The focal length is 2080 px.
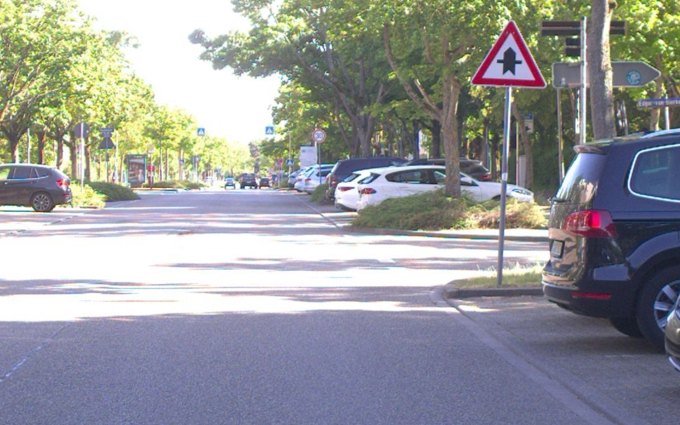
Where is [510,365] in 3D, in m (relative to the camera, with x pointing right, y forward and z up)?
(1.32, 16.20, -1.17)

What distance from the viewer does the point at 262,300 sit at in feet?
75.5

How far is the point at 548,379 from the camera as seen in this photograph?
15251 mm

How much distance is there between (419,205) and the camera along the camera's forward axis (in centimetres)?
4728

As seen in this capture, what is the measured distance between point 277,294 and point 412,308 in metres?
2.39

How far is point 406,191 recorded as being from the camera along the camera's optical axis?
50.6 m

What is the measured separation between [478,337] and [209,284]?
7.66 m

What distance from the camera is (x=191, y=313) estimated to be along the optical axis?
2115 centimetres

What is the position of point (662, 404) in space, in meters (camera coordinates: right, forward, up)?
(2.05, 13.35, -1.21)

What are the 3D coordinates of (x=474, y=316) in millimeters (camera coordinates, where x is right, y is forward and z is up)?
(1351, 20985, -1035)

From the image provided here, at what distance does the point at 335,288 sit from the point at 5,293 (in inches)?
157

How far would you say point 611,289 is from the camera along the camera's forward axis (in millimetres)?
16339

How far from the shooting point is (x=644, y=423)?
40.7ft

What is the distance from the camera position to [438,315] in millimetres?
21065

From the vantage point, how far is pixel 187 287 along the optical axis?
996 inches
